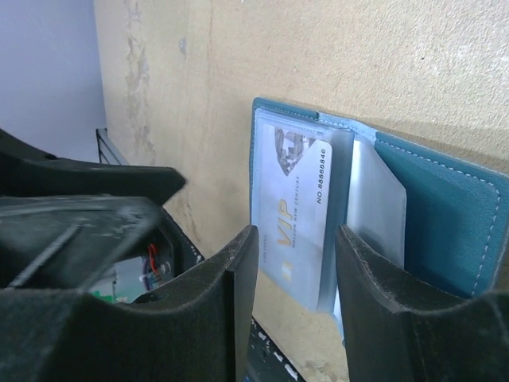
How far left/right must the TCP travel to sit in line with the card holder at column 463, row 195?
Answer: 5.3 cm right
